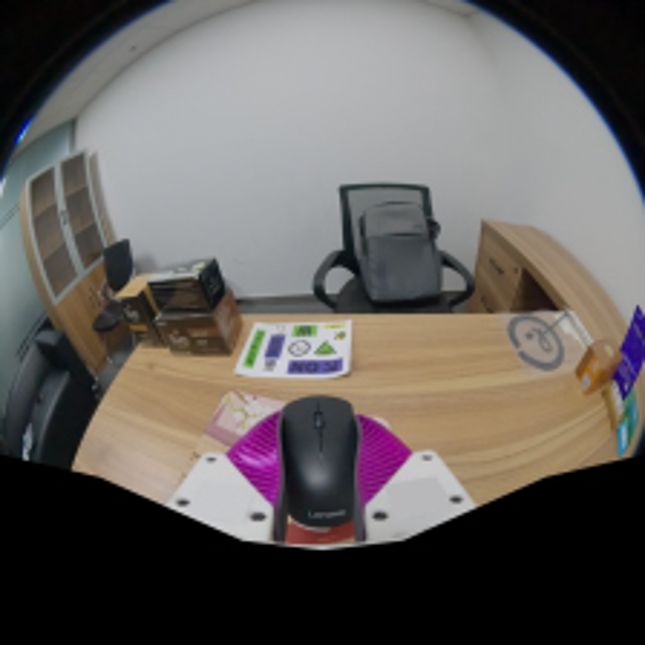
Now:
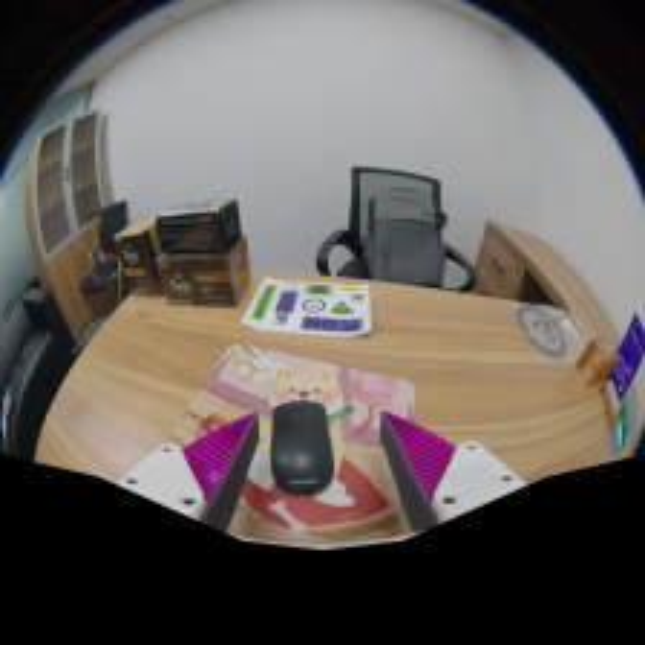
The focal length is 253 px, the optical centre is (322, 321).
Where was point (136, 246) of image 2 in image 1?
[135, 305]
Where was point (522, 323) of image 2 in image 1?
[514, 338]
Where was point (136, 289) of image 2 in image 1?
[143, 341]
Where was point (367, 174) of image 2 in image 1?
[354, 191]
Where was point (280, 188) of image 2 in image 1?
[275, 213]
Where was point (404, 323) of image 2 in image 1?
[385, 358]
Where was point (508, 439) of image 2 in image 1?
[486, 466]
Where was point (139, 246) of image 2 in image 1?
[138, 305]
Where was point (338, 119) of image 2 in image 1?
[320, 136]
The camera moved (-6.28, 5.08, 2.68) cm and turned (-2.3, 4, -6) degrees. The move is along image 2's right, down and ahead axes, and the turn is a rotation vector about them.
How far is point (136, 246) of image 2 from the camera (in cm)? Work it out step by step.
Same point in image 1: (135, 305)
Lens distortion: too large to triangulate
Depth ≈ 35.7 cm
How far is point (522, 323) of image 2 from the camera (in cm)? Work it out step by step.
Same point in image 1: (514, 338)
Lens distortion: too large to triangulate
Depth ≈ 40.1 cm
